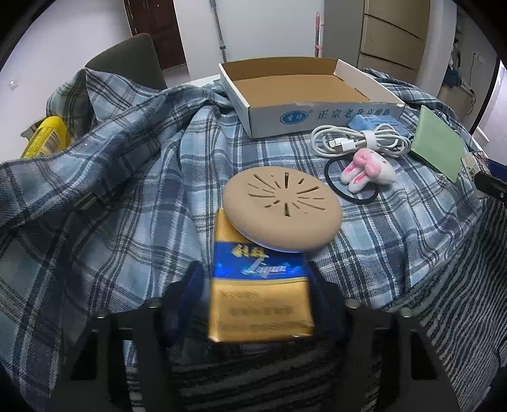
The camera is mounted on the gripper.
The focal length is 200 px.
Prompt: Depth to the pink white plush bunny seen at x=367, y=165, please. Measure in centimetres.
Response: 14.4 centimetres

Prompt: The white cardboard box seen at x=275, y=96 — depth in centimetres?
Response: 24.9 centimetres

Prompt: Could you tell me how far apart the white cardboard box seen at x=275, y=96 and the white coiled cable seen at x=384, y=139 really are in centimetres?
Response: 16.7 centimetres

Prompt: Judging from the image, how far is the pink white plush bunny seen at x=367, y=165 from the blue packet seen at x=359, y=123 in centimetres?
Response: 8.5 centimetres

